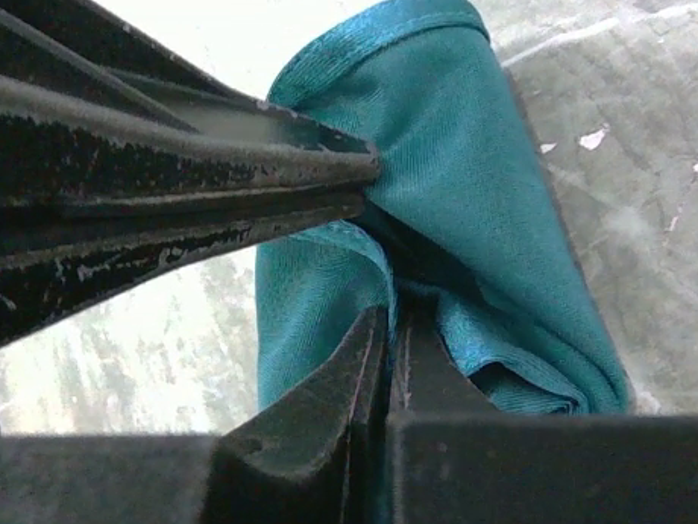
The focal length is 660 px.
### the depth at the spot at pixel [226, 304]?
About 218 mm

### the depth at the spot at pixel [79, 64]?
About 94 mm

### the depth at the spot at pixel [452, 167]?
About 120 mm

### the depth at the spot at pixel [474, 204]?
About 120 mm

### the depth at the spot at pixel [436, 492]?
About 32 mm

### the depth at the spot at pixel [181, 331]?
About 236 mm

